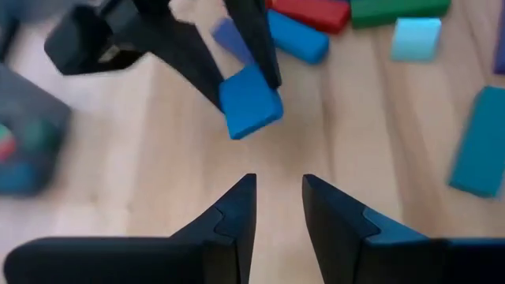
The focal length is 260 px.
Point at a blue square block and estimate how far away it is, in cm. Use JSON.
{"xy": [251, 103], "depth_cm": 13.7}
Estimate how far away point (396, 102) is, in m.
0.202
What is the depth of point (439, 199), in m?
0.172
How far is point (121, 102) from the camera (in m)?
0.300
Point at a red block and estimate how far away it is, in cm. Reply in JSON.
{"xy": [323, 14], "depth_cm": 23.4}
